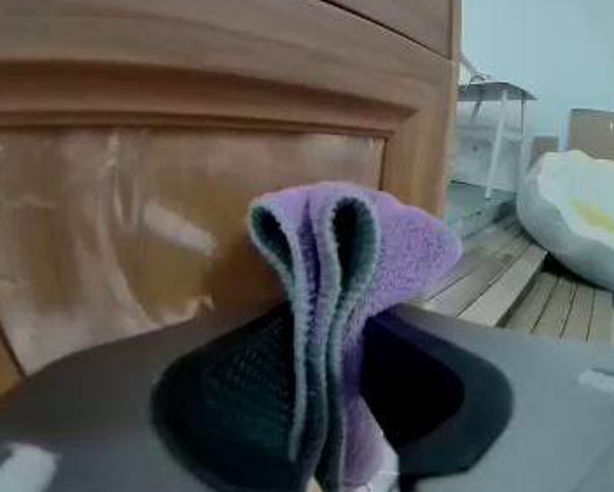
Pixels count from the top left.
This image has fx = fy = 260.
**Question:** Depth of the cloth at (341, 272) from the viewer? I need it in metres.
**Answer:** 0.088 m

**Question:** From the camera, how far is the spot at (371, 174)? I need it in metres.
**Answer:** 0.128 m

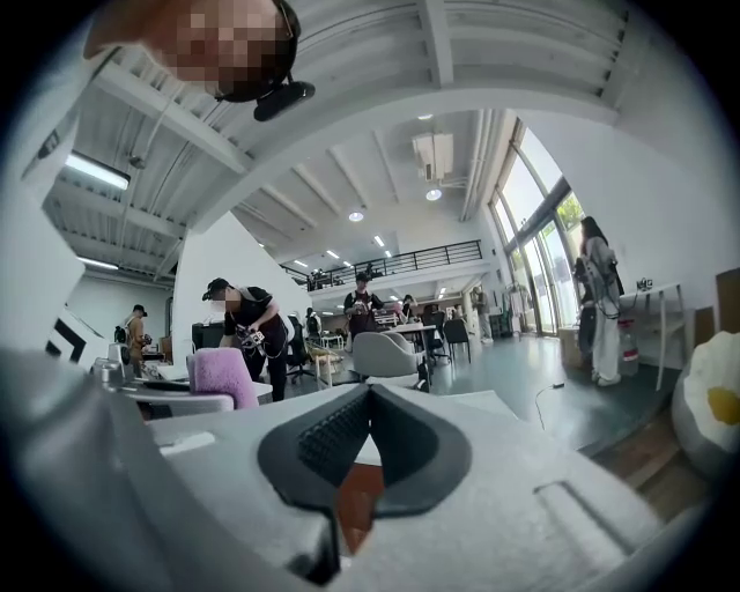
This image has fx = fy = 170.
**Question:** Depth of the spot at (438, 323) from the viewer? I need it in metres.
**Answer:** 3.133 m

**Question:** From the camera, how far is the spot at (412, 143)? I need it in metres.
**Answer:** 3.696 m

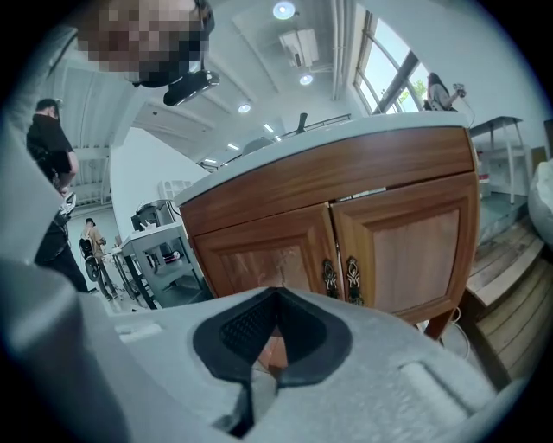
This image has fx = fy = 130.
**Question:** Depth of the spot at (360, 161) from the viewer? I need it in metres.
**Answer:** 0.140 m

**Question:** From the camera, how far is the ornate dark metal door handles at (329, 279)? I need it in metres.
**Answer:** 0.183 m

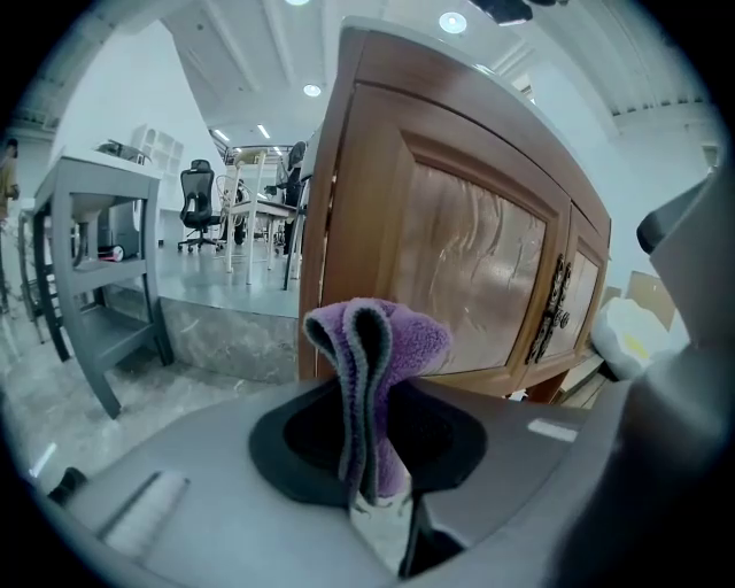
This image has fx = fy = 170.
**Question:** Depth of the folded purple fleece cloth at (380, 346) from the viewer? I need it in metres.
**Answer:** 0.082 m

**Question:** From the camera, how far is the spot at (371, 231)? I need it in metres.
**Answer:** 0.108 m

